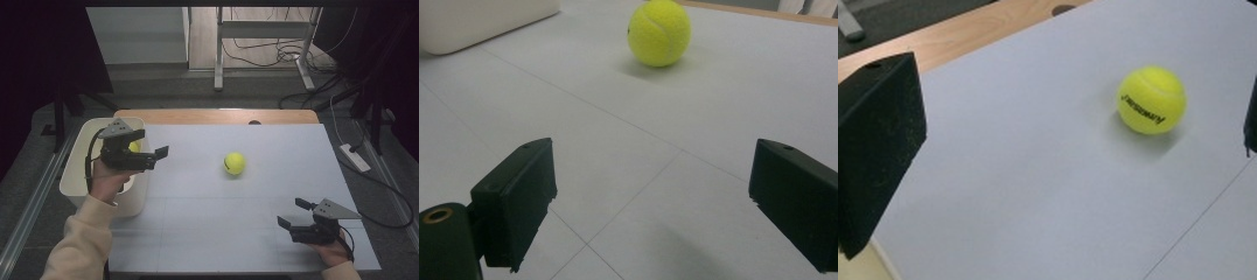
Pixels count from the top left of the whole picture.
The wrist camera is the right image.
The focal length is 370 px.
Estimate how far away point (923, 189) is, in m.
0.307
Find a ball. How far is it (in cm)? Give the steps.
Location: (1151, 99)
Endpoints: (1117, 100), (1186, 100)
Apparent span = 1186 − 1117 = 69 px
Physical span ≈ 6.5 cm
Distance from the camera = focal length × physical span / apparent span = 370 × 6.5 / 69 = 34.9 cm
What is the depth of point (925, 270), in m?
0.262
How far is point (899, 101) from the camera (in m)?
0.084
